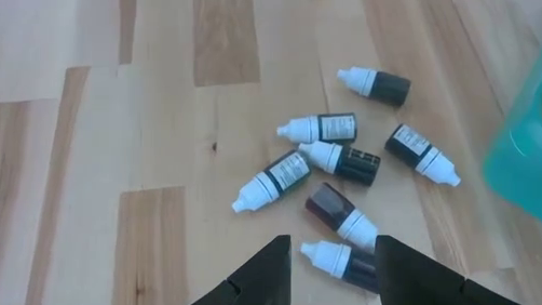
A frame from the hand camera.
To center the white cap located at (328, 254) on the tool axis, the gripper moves 0.2 inches to the right and 1.6 inches down.
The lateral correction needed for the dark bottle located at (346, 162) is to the right.
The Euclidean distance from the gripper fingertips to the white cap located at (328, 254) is 2.9 inches.
